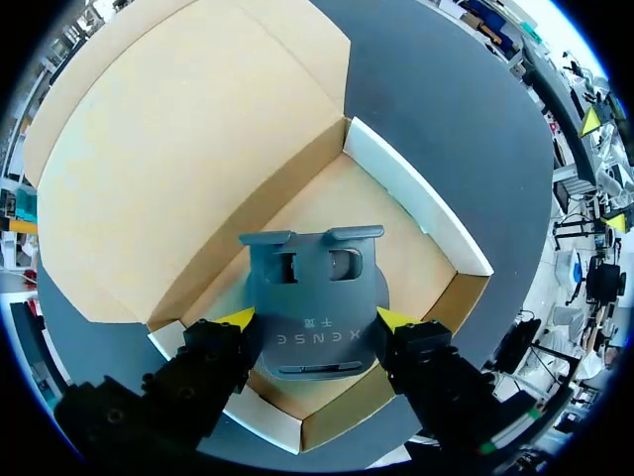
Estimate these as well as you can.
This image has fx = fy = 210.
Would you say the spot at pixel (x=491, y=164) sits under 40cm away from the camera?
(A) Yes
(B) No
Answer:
A
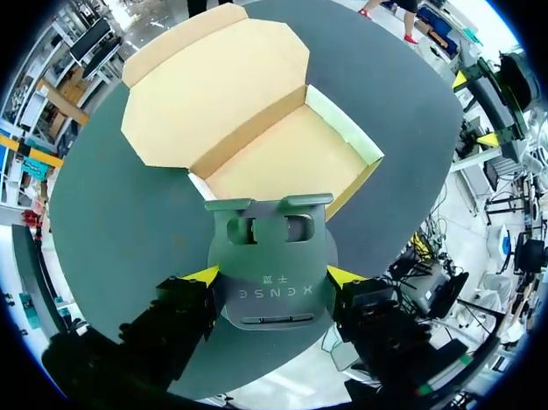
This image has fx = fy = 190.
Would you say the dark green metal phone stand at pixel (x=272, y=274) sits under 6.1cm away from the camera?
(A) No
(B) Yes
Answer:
A
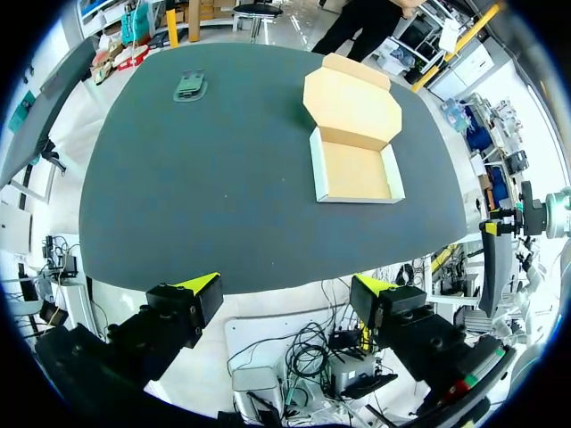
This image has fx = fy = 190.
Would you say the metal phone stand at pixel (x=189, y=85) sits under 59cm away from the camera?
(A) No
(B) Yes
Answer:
B
